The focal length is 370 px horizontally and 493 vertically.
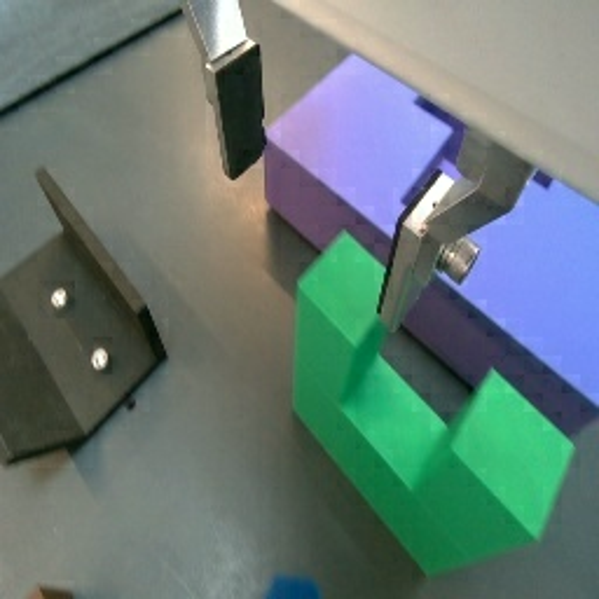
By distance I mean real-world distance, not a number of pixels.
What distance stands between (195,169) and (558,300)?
0.891 feet

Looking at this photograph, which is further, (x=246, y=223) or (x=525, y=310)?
(x=246, y=223)

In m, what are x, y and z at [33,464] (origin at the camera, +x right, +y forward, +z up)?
(-0.150, 0.209, -0.072)

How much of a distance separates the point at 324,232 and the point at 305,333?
0.11 meters

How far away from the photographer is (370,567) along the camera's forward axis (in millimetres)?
191

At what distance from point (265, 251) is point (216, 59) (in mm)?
156

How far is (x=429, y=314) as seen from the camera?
226mm

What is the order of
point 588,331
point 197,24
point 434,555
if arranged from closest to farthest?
point 197,24 < point 434,555 < point 588,331

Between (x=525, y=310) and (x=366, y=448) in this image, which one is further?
(x=525, y=310)

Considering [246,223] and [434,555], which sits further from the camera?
[246,223]

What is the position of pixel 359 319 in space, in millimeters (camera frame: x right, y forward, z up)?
(25, 139, -6)

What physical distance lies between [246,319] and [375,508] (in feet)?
0.40

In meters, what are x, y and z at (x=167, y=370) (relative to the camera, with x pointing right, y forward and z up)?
(-0.081, 0.235, -0.035)

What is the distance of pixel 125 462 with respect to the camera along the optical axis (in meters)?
0.21

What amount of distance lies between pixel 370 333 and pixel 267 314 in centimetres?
12.3

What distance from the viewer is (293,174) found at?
252 mm

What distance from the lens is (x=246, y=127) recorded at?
147 mm

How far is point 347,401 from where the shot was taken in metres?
0.17

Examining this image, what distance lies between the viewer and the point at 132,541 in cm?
19.3

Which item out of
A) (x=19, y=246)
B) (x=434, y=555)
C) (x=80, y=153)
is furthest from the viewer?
(x=80, y=153)

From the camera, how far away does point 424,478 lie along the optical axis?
0.478ft

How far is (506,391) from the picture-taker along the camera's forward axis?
0.418 feet

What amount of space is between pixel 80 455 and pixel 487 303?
24.1 cm
